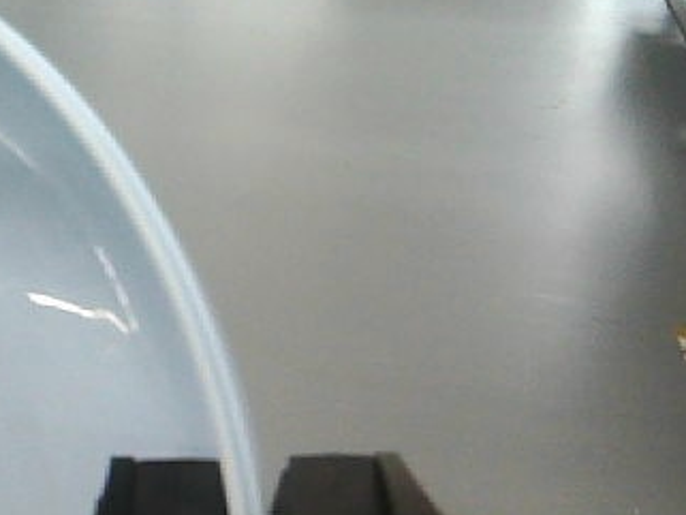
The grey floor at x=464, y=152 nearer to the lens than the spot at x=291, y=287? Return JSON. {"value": false}
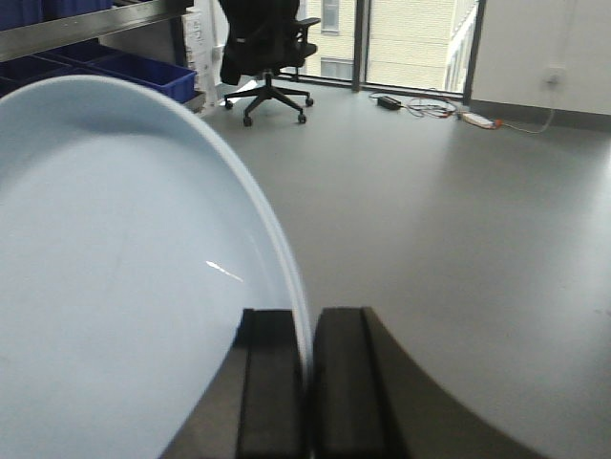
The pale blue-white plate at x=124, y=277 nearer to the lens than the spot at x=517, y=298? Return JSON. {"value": true}
